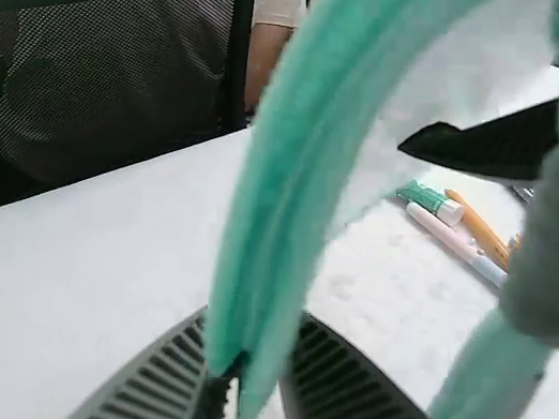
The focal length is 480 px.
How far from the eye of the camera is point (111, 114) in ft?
2.216

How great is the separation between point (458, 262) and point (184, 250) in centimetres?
23.6

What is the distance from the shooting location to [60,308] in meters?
0.398

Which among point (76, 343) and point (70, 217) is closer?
point (76, 343)

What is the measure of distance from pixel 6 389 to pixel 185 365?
30.5 cm

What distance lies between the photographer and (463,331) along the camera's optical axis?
0.337 meters

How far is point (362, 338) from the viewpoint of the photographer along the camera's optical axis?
1.112ft

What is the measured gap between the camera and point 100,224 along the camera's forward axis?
0.488m

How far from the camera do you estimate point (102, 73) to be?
62.8cm

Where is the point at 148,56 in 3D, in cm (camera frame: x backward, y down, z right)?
(-64.5, -20.5, -17.5)

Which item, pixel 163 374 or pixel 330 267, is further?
pixel 330 267

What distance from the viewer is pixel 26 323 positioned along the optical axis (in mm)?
388

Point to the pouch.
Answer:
(298, 163)

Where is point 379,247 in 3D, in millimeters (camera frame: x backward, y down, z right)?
(-418, 32, 86)

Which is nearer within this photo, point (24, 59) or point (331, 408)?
point (331, 408)

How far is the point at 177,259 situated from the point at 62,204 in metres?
0.178

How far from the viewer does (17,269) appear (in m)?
0.445

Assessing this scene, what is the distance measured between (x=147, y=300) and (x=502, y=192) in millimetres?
343
